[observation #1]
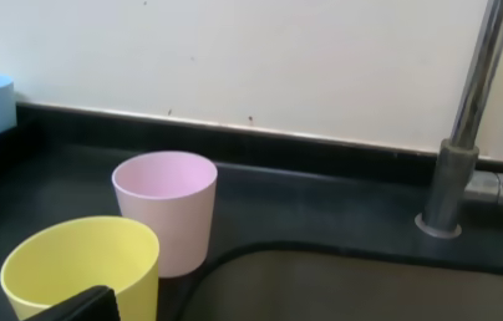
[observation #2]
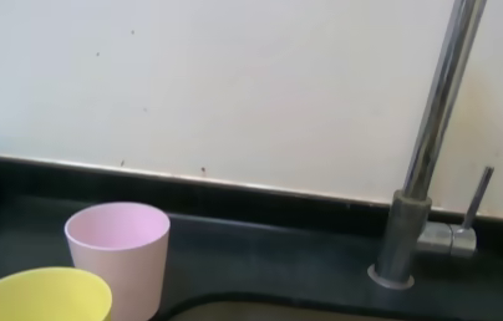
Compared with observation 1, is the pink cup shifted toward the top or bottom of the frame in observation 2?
bottom
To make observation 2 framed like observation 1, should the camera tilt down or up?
down
